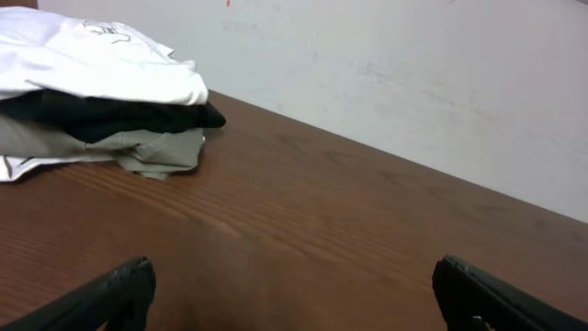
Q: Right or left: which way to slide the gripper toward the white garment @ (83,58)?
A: Looks like left.
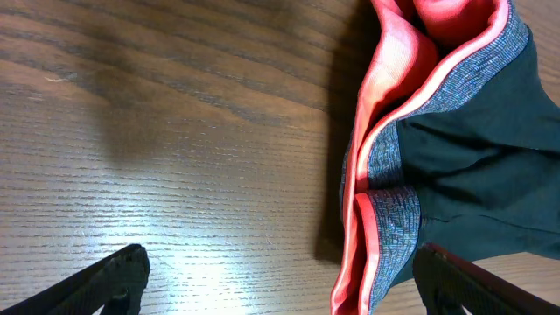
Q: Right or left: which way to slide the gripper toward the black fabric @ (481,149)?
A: Looks like right.
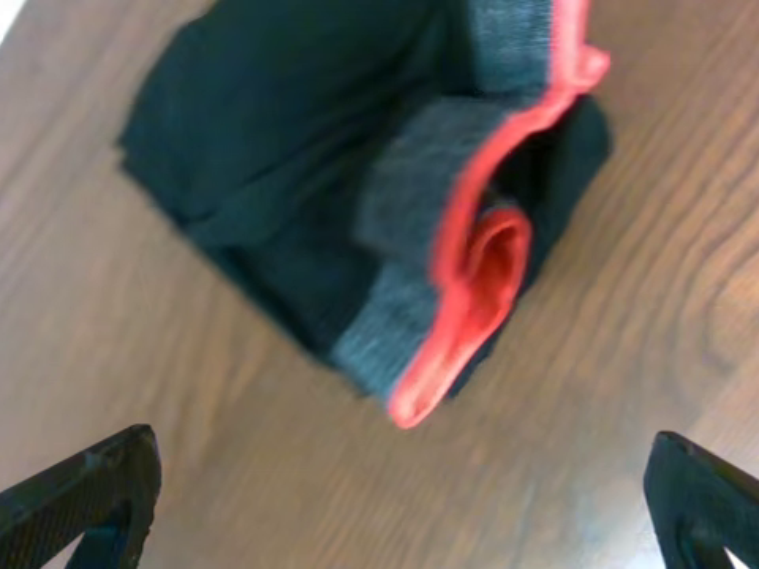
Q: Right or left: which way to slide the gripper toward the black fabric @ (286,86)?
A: Looks like left.
